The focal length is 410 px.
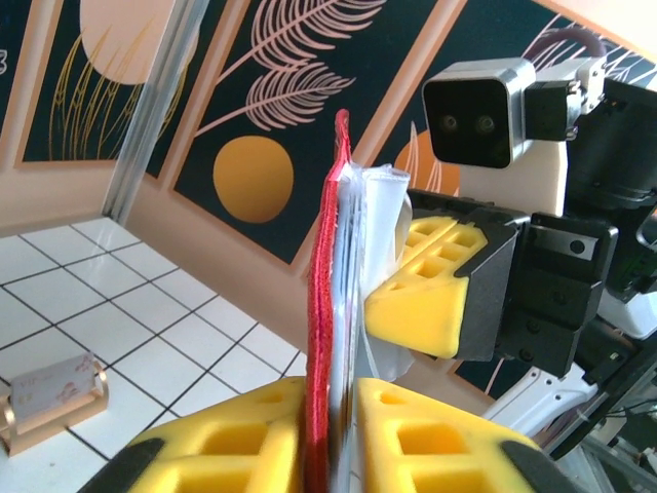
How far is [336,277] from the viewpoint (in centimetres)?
8.3

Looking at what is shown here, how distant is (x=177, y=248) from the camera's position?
906mm

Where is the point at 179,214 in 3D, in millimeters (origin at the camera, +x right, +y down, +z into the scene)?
(-323, -76, 889)

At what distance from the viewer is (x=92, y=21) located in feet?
2.057

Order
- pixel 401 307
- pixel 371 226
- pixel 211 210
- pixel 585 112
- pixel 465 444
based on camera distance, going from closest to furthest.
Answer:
pixel 465 444
pixel 371 226
pixel 401 307
pixel 585 112
pixel 211 210

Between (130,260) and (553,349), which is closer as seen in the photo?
(553,349)

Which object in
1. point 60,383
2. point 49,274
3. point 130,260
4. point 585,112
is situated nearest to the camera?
point 585,112

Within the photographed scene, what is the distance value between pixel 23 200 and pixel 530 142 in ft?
2.661

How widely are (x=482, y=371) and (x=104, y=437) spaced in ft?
2.115

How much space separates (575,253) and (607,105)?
0.297 feet

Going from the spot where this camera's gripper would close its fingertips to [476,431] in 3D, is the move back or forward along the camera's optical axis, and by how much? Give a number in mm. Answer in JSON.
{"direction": "back", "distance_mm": 27}

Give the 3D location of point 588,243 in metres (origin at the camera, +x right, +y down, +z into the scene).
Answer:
(0.110, -0.002, 0.169)

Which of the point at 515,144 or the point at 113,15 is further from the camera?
the point at 113,15

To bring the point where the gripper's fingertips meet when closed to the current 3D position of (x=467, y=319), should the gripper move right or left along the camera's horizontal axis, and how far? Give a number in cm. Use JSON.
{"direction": "right", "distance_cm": 5.2}

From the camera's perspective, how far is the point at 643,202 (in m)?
0.219

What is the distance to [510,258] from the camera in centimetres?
16.5

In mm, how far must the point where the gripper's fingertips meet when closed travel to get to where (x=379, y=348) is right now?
67

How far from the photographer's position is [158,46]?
2.540ft

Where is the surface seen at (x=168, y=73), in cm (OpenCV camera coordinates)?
(-31.4, -34.9, 80.3)

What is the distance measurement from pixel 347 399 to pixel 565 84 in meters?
0.148

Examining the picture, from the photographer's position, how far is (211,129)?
826 mm

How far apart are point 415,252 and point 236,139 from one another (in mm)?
719

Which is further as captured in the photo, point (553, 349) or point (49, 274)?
point (49, 274)

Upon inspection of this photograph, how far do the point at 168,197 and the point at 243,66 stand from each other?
1.057 ft

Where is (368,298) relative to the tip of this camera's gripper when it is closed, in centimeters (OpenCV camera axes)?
(1.4, -1.6, 5.5)

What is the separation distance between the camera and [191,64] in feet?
2.638

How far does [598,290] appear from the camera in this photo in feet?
0.570
